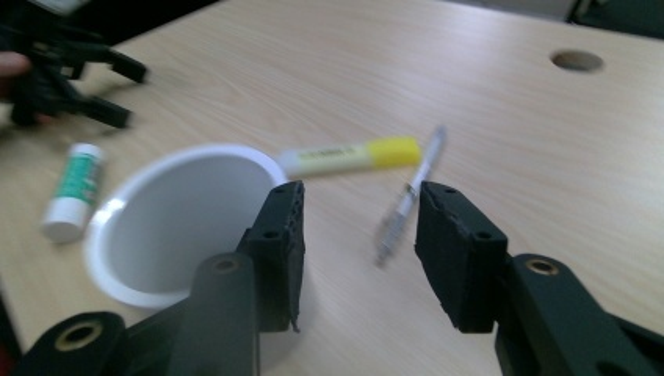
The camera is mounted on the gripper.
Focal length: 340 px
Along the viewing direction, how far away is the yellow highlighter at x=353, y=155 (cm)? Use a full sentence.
The distance from the camera to the yellow highlighter at x=353, y=155 is 28cm.
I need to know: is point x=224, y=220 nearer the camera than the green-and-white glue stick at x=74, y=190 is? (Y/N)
Y
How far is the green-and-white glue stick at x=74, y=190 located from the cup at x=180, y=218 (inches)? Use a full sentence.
Measured in 3D, the distance from the green-and-white glue stick at x=74, y=190 to the cup at x=180, y=218 is 5in.
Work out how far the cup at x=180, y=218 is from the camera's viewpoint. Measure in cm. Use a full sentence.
Seen from the camera, the cup at x=180, y=218 lies at a depth of 20cm.
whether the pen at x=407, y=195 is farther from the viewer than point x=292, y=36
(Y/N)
N
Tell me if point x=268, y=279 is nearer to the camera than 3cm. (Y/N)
N
